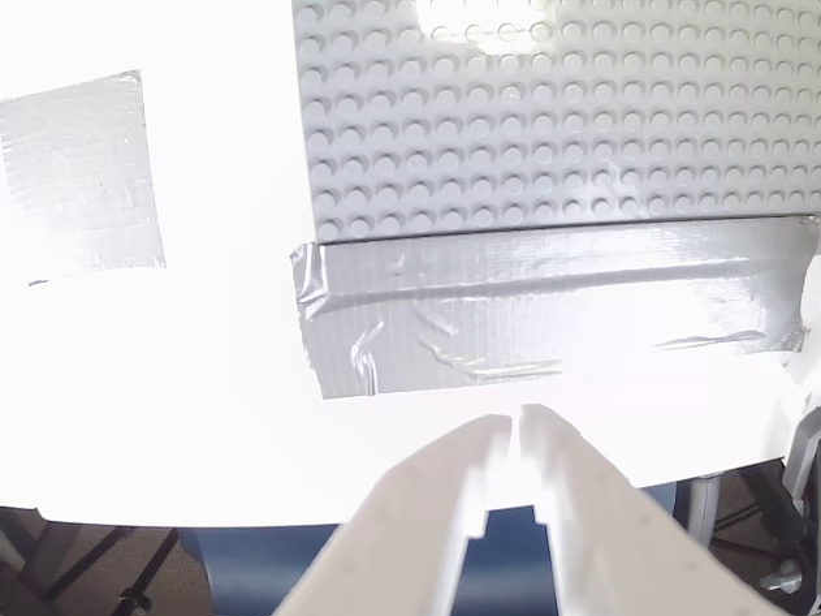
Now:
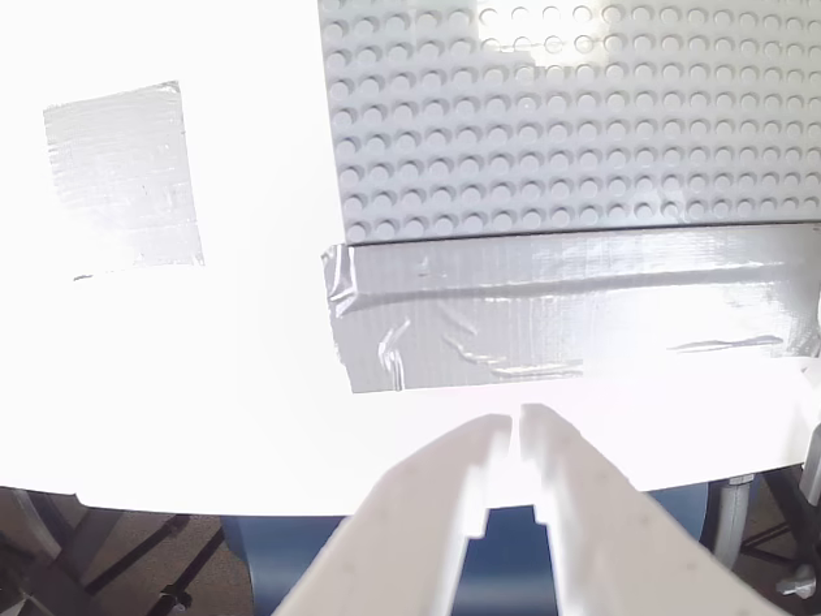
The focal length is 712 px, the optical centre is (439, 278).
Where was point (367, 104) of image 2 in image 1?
[342, 94]
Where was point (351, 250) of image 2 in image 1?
[323, 249]
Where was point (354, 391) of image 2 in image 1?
[325, 397]
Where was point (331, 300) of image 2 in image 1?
[300, 302]
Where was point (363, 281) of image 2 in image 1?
[335, 282]
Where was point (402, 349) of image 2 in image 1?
[376, 352]
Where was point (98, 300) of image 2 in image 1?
[54, 306]
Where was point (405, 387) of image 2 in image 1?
[378, 392]
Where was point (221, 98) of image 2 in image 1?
[186, 88]
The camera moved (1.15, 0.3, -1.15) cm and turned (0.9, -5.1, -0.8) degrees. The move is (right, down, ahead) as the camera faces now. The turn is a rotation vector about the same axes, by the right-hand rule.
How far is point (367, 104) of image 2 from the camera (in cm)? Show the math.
In image 1: (342, 94)
Lens distortion: small
Without the rotation = (342, 94) rotated by (-0.9, 5.1, 0.8) degrees = (409, 106)
Shift in x = 409 - 367 = 42 px
Pixels from centre = 409 - 439 = -30 px
Depth = (focal length * move right - pixels from centre * move ahead) / shift = (712 * 1.15 - (-30) * (-1.15)) / 42 = (818.8 - 34.5) / 42 = 784.3 / 42 = 18.7 cm
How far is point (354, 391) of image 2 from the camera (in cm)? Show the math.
In image 1: (325, 397)
Lens distortion: small
Without the rotation = (325, 397) rotated by (-0.9, 5.1, 0.8) degrees = (387, 406)
Shift in x = 387 - 354 = 33 px
Pixels from centre = 387 - 439 = -52 px
Depth = (focal length * move right - pixels from centre * move ahead) / shift = (712 * 1.15 - (-52) * (-1.15)) / 33 = (818.8 - 59.8) / 33 = 759 / 33 = 23.0 cm
